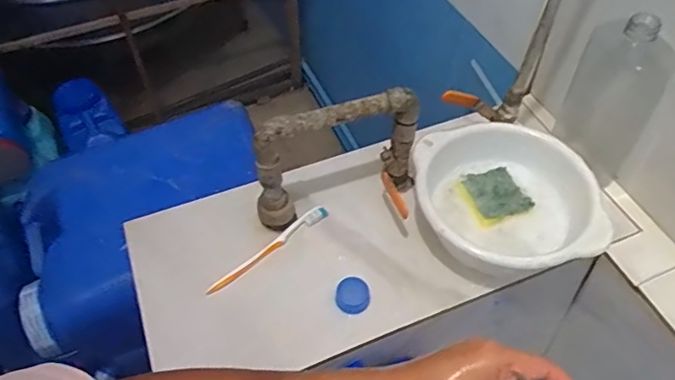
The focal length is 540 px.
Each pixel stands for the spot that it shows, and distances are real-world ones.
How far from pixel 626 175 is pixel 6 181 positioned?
120.1 cm

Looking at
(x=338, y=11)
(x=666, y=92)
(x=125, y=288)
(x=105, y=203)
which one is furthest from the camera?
(x=338, y=11)

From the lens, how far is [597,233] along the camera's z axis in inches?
22.32

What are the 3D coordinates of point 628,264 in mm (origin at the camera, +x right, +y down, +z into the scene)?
(347, 88, 639)

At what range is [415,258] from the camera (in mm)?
698

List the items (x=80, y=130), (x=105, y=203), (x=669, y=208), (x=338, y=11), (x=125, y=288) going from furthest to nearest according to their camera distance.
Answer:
(x=338, y=11) → (x=80, y=130) → (x=105, y=203) → (x=125, y=288) → (x=669, y=208)

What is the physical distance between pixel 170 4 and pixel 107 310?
1063 millimetres

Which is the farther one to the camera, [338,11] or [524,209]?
[338,11]

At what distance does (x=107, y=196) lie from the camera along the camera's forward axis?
0.833 m

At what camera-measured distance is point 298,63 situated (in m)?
1.938

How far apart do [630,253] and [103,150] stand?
0.799 metres

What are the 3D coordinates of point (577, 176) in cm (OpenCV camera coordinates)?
(28.7, -1.7, 64.1)

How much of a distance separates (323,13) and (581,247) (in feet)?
4.467

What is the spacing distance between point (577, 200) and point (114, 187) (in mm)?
668

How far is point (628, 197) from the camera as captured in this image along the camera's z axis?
2.315 feet

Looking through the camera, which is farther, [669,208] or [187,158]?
[187,158]

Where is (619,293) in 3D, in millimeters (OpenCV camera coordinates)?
(334, 123, 636)

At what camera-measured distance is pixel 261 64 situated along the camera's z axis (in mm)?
1918

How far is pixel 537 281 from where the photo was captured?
2.105 feet

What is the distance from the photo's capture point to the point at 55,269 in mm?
796

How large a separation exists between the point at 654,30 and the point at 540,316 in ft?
1.205

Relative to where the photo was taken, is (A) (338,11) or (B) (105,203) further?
(A) (338,11)

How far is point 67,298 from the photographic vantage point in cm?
73.7
